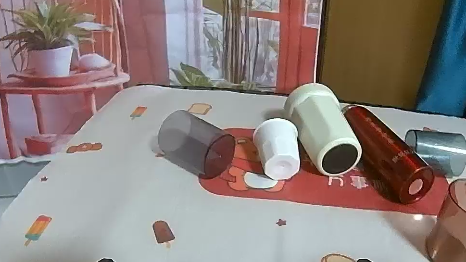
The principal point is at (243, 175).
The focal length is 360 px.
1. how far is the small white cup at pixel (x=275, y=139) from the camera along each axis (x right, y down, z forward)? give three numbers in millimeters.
(53, -50, 470)
